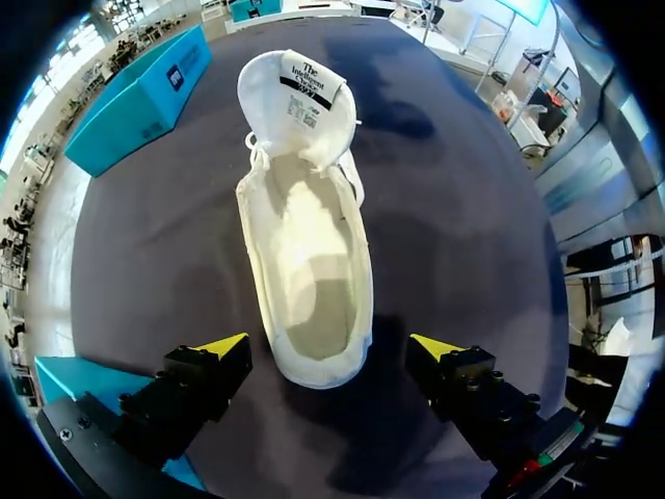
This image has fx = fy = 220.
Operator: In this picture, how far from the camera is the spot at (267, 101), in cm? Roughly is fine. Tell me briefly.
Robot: Relative to the camera, the spot at (267, 101) sits at a depth of 10 centimeters.
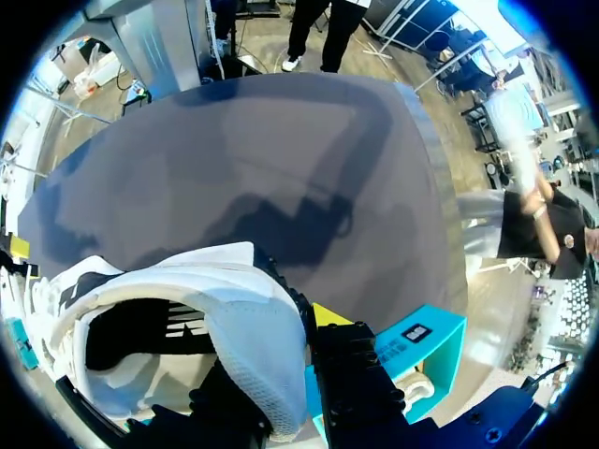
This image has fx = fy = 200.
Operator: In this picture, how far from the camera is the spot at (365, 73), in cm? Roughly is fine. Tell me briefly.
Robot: Relative to the camera, the spot at (365, 73) sits at a depth of 135 centimeters.
